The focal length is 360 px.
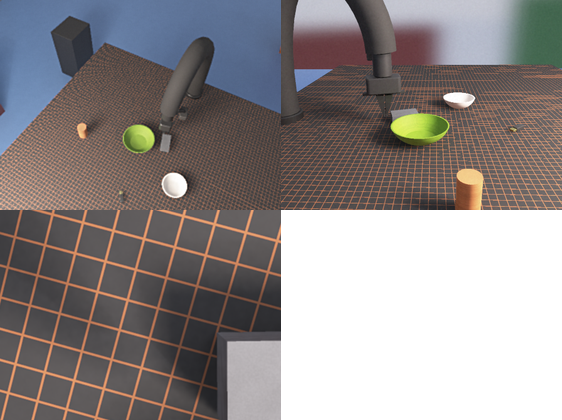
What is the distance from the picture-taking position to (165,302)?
0.16 meters

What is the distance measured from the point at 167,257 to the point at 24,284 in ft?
0.21

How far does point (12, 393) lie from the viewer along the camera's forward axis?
16.3 centimetres

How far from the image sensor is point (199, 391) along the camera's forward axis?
0.16 meters

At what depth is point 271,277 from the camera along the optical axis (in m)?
0.15

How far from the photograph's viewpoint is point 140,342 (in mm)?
158

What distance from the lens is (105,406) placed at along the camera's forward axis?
162 mm

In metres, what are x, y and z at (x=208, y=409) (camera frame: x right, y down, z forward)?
(0.030, 0.042, 0.160)

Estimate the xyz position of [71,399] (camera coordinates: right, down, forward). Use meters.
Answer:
(-0.031, 0.038, 0.162)

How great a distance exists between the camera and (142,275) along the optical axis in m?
0.16

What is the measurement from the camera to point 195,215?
152 millimetres

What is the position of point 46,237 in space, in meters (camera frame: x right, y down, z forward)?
(-0.041, -0.034, 0.156)

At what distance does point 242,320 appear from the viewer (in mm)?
155
